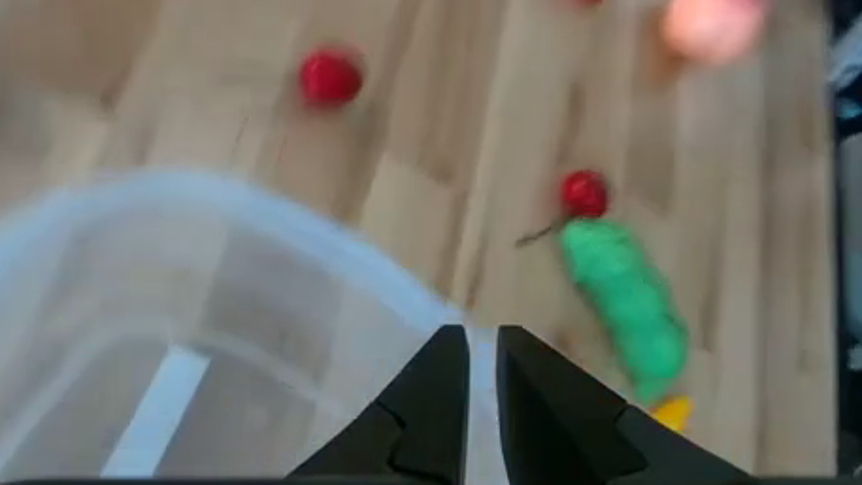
How much jaw opening does the red cherry seen at (329, 76) require? ~0.8 inches
